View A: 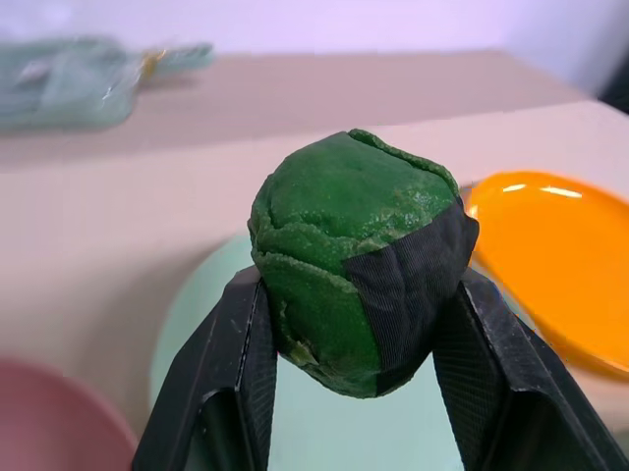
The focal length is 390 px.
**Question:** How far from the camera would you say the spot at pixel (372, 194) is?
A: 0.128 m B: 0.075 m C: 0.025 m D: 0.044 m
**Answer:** B: 0.075 m

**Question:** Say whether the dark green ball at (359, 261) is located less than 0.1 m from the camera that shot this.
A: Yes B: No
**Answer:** A: Yes

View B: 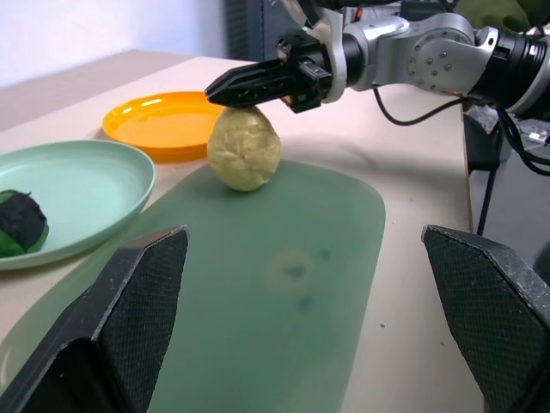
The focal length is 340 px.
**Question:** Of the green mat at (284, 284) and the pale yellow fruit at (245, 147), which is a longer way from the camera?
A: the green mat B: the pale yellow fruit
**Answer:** B: the pale yellow fruit

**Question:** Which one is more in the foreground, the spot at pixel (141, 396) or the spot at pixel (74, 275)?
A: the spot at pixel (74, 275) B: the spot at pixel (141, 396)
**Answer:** B: the spot at pixel (141, 396)

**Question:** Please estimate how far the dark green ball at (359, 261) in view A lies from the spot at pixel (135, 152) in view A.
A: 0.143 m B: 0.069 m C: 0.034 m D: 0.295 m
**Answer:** D: 0.295 m

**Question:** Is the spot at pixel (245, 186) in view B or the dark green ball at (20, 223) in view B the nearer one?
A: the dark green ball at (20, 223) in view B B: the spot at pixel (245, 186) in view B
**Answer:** A: the dark green ball at (20, 223) in view B

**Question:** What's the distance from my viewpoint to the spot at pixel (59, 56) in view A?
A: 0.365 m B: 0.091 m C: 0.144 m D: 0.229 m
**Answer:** A: 0.365 m

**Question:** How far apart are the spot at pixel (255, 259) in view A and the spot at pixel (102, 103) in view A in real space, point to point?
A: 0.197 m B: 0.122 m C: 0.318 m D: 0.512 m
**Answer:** C: 0.318 m

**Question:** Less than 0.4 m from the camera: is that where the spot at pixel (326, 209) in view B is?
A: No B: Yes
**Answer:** B: Yes

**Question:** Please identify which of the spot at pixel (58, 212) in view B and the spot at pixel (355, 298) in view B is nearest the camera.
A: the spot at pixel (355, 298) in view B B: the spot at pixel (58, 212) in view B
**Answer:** A: the spot at pixel (355, 298) in view B

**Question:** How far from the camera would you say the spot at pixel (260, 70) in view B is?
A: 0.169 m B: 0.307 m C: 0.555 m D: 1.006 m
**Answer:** B: 0.307 m

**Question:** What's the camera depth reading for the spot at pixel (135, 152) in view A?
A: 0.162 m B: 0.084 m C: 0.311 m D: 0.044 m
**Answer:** C: 0.311 m

